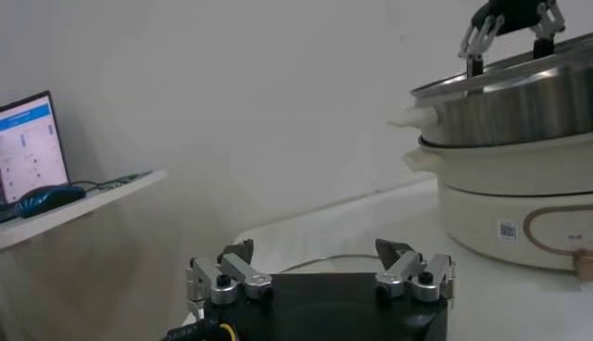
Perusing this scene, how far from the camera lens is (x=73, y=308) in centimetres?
87.2

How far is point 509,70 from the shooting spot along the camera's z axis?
0.279 m

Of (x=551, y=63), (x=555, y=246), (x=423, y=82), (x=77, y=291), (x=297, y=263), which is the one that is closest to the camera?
(x=551, y=63)

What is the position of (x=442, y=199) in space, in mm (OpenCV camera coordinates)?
(197, 36, 419)

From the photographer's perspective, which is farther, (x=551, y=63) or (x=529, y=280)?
(x=529, y=280)

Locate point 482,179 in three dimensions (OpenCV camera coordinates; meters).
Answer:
(0.202, 0.007, 0.334)

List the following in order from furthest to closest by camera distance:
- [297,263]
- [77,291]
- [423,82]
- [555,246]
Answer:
[77,291]
[423,82]
[297,263]
[555,246]

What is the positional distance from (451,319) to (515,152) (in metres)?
0.177

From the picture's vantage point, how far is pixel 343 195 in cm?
74.1

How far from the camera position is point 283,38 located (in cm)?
67.3

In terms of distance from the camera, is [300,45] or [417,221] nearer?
[417,221]

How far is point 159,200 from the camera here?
0.781m

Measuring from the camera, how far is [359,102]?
2.265 ft

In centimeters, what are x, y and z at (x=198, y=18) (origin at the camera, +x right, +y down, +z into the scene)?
(-22.6, -34.8, 67.8)

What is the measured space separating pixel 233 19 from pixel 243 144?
0.909 feet

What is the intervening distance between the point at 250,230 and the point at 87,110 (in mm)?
499

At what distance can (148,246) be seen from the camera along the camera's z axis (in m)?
0.812

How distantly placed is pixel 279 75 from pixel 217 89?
15.0 centimetres

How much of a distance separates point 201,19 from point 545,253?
2.409ft

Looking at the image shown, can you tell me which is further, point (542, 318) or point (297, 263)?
point (297, 263)

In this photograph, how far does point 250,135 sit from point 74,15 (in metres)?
0.488

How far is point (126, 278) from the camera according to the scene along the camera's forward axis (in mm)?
838

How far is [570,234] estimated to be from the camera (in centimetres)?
28.7
